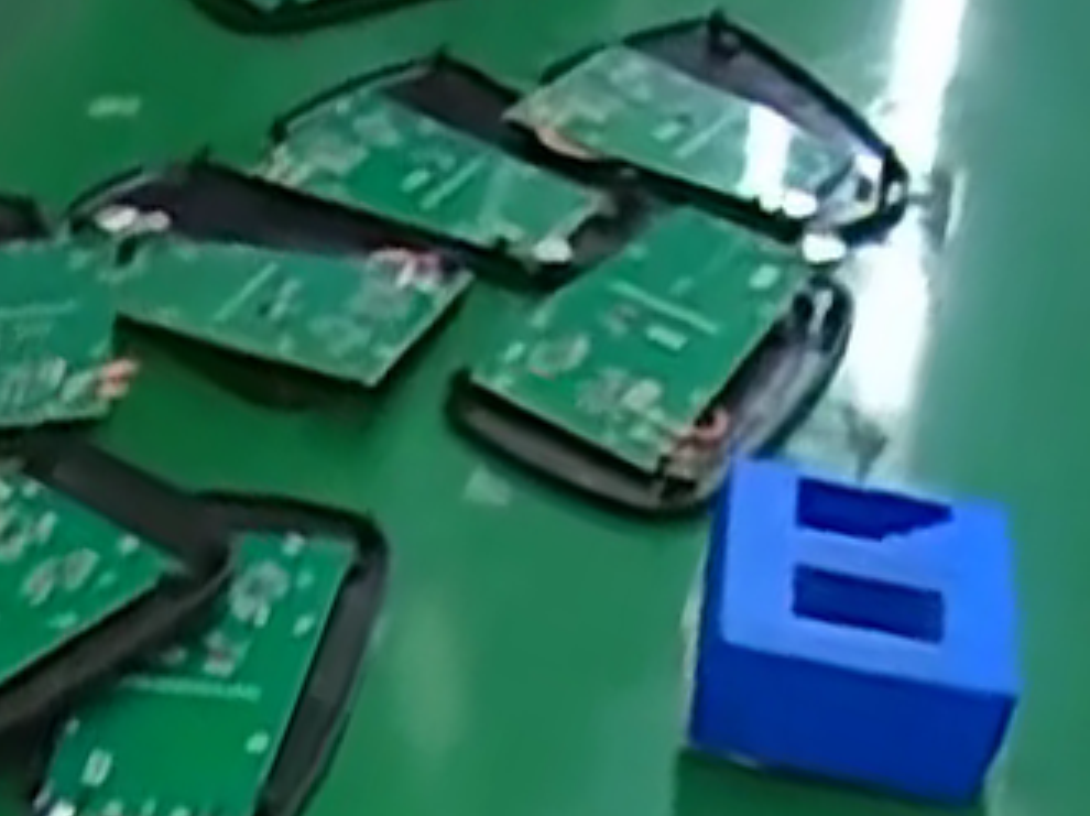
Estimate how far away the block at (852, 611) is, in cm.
42.2
